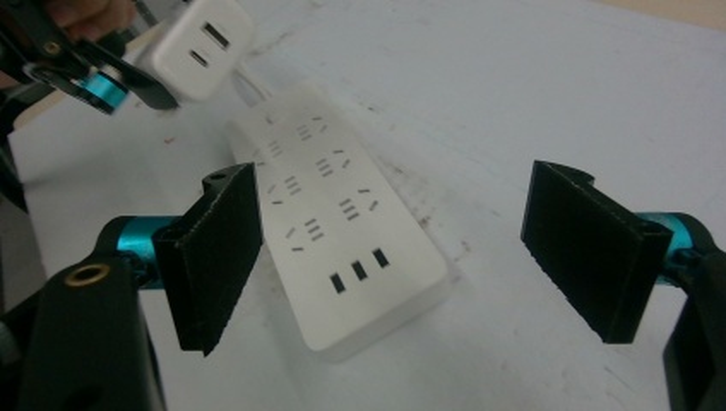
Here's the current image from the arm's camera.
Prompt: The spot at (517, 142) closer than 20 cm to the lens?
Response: No.

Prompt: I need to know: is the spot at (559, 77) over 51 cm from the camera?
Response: No.

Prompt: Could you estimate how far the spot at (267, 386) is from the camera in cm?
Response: That's 21.5 cm.

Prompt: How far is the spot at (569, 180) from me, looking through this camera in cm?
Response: Looks like 9.0 cm.

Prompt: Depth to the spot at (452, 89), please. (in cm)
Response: It's roughly 31.0 cm from the lens.

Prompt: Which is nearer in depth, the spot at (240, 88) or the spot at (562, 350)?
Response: The spot at (562, 350), it seems.

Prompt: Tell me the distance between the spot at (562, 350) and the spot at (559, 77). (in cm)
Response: About 20.6 cm.

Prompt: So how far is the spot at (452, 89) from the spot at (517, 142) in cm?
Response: Just about 7.7 cm.

